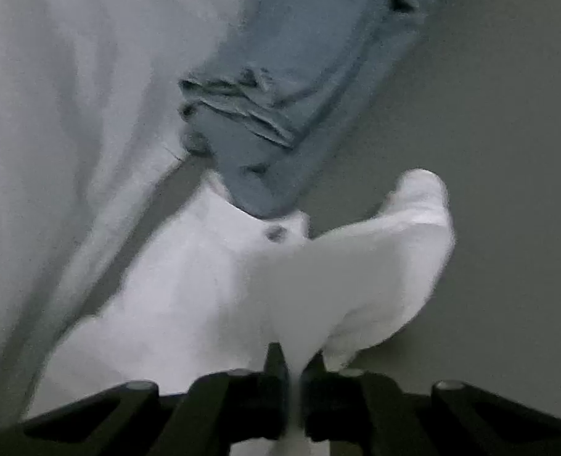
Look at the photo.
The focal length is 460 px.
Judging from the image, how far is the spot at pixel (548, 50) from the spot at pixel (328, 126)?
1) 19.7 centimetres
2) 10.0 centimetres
1

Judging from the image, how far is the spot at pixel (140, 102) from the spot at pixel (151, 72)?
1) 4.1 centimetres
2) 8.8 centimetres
1

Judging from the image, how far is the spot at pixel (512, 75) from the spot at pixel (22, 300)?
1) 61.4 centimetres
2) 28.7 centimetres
1

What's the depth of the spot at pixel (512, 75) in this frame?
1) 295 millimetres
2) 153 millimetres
1

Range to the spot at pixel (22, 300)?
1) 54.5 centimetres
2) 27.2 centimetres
1

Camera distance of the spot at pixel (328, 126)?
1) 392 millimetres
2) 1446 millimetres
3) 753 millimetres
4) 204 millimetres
1

